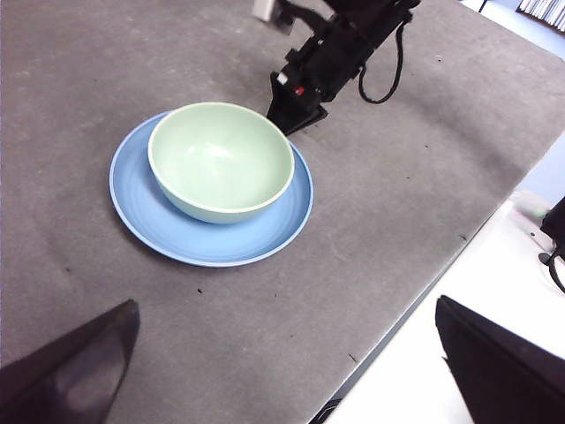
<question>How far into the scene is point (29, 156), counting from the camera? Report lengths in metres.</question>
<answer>The depth is 0.452 m.</answer>
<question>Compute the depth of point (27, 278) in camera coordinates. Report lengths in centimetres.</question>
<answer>Somewhere near 36.8 cm.</answer>
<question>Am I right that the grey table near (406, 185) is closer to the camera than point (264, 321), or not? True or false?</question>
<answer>false</answer>
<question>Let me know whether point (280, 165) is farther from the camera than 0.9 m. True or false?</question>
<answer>false</answer>
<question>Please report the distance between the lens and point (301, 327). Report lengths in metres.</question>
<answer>About 0.383 m from the camera.</answer>
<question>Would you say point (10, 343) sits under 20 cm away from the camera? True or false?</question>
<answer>false</answer>
